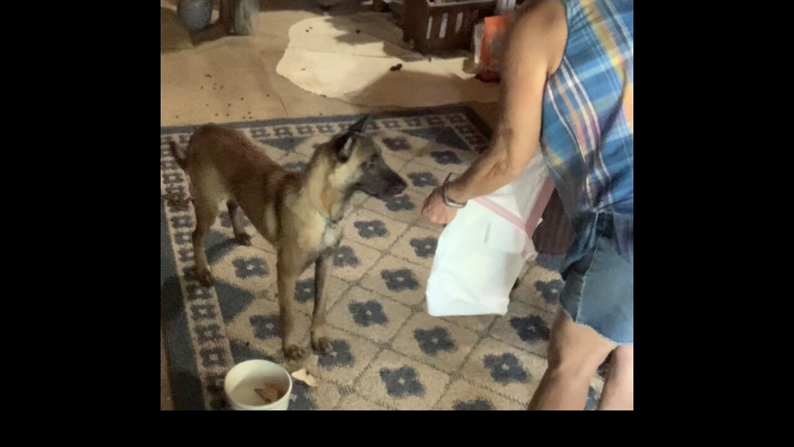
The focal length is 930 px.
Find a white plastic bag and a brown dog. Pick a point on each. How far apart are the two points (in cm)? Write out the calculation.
White plastic bag: pixel (487, 246), depth ≈ 244.4 cm
Brown dog: pixel (285, 205), depth ≈ 238.3 cm
Difference in the image plane ≈ 53.3 cm
Depth difference = 244.4 − 238.3 = 6.1 cm
Distance = √(difference in the image plane² + depth difference²) = √(53.3² + 6.1²) = 53.6 cm
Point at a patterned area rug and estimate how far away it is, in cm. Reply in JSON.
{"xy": [357, 288], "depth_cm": 280.4}
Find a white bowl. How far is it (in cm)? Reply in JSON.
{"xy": [255, 380], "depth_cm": 233.0}
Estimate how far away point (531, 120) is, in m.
1.89
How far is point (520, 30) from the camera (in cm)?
180.7
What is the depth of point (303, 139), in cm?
352.6
